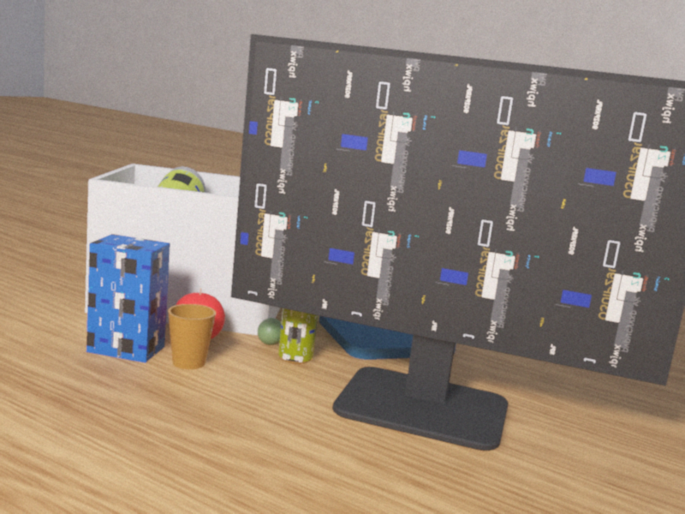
Q: depth from camera for the ball near <269, 331>
A: Around 46.3 inches.
Q: What's the depth to the box near <127, 297>?
A: Around 41.9 inches.
Q: Work out how far the cup near <190, 334> is from the camera's viewpoint.
A: Around 41.6 inches.
